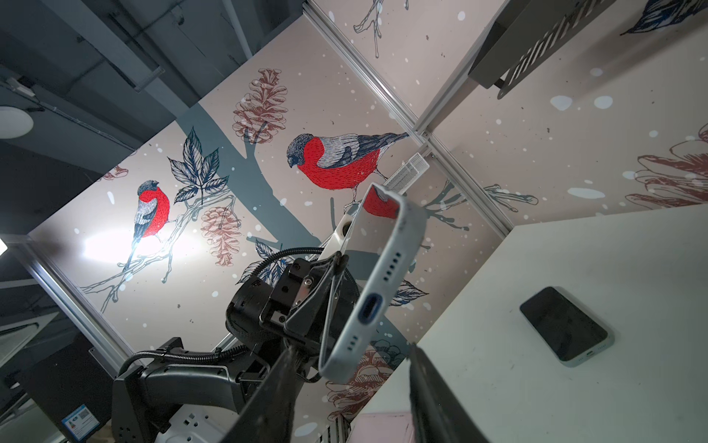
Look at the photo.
Tip to tip, the phone near [576, 339] measures about fourteen centimetres.
Along the camera's viewing axis, the phone near [576, 339] is thirty-seven centimetres out.
